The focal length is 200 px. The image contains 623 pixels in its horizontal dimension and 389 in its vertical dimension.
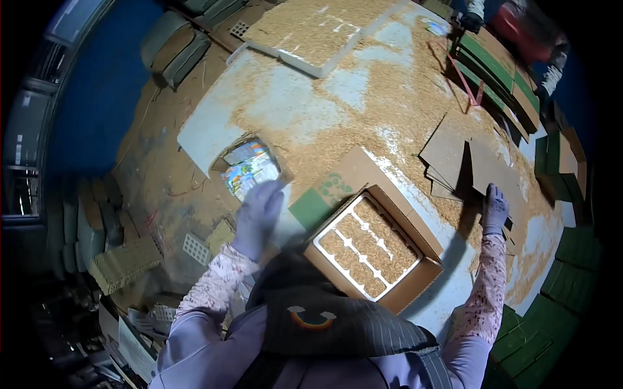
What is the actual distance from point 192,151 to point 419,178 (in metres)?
0.799

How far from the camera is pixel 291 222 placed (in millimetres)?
598

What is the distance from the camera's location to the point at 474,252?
0.469 meters

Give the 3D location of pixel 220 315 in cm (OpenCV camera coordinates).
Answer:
(-16.0, 24.1, 30.8)

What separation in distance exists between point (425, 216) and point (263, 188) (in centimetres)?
47.2

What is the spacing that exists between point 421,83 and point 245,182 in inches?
25.65

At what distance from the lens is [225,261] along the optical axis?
1.071ft

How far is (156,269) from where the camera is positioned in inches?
64.94

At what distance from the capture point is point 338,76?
568mm

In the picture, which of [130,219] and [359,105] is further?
[130,219]

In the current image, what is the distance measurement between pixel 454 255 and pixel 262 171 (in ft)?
2.178

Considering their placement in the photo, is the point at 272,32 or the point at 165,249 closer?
the point at 272,32

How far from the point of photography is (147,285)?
143.4cm

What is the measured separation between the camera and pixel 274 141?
591 mm

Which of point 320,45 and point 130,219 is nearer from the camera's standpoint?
point 320,45

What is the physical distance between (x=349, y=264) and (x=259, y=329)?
0.317m

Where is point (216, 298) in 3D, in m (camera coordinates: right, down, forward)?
(-0.160, 0.198, 0.303)

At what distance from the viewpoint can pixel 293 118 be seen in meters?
0.594

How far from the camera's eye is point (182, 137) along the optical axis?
0.693 meters

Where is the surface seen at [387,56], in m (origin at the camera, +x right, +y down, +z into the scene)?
(0.298, -0.476, 0.535)

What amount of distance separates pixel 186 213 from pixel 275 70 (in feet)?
5.046
